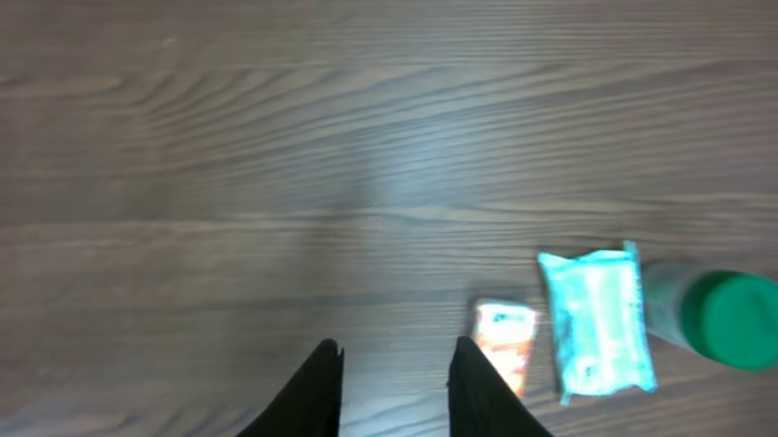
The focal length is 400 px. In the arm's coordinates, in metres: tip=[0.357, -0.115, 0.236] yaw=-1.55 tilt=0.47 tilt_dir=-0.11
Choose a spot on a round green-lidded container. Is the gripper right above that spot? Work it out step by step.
Round green-lidded container: at (711, 307)
Spot straight below the gripper: (369, 261)
Offset right in the image ≈ 0.234 m
Offset up in the image ≈ -0.023 m
Image right, in the arm's axes = (cos(yaw), sin(yaw)) = (cos(-1.55), sin(-1.55)) = (0.021, -1.000)
Image up, in the arm's axes = (-sin(yaw), cos(yaw)) = (1.000, 0.021)
Move = offset right × image right + offset up × image up = 0.234 × (0.021, -1.000) + (-0.023) × (1.000, 0.021) = (-0.018, -0.234) m
New position = tip + move = (0.357, -0.115) + (-0.018, -0.234) = (0.339, -0.349) m
Length of the move = √((-0.018)² + (-0.234)²) = 0.235 m
Lined up (within 0.02 m)? 0.235 ≥ 0.02, so no
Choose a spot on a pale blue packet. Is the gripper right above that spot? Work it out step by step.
Pale blue packet: at (603, 357)
Spot straight below the gripper: (369, 261)
Offset right in the image ≈ 0.196 m
Offset up in the image ≈ -0.078 m
Image right, in the arm's axes = (cos(yaw), sin(yaw)) = (cos(-1.55), sin(-1.55)) = (0.021, -1.000)
Image up, in the arm's axes = (-sin(yaw), cos(yaw)) = (1.000, 0.021)
Move = offset right × image right + offset up × image up = 0.196 × (0.021, -1.000) + (-0.078) × (1.000, 0.021) = (-0.074, -0.198) m
New position = tip + move = (0.357, -0.115) + (-0.074, -0.198) = (0.283, -0.313) m
Length of the move = √((-0.074)² + (-0.198)²) = 0.211 m
Lined up (within 0.02 m)? 0.211 ≥ 0.02, so no
